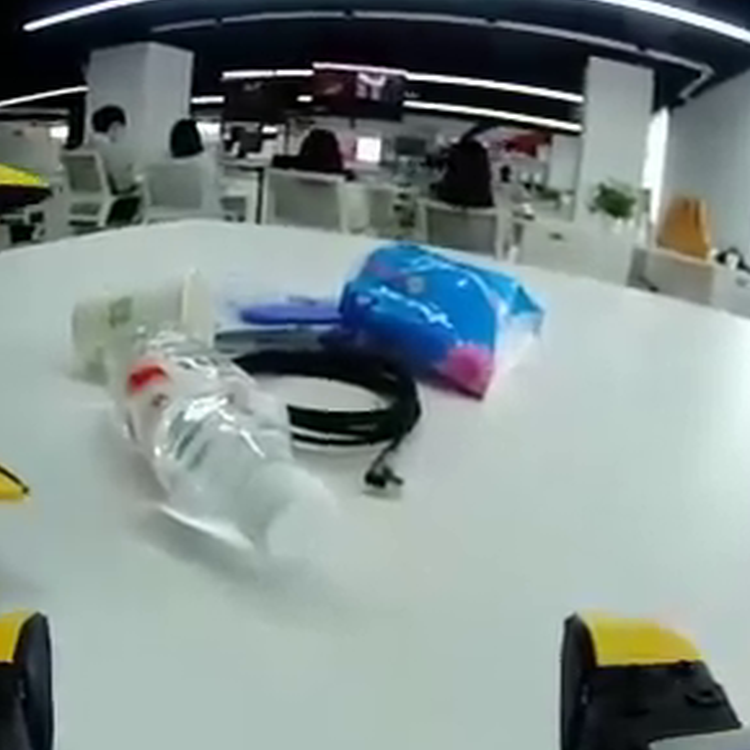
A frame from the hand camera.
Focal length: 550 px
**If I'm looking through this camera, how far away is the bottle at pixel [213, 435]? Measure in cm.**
21.2 centimetres

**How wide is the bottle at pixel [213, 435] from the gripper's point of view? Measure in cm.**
6.1 centimetres

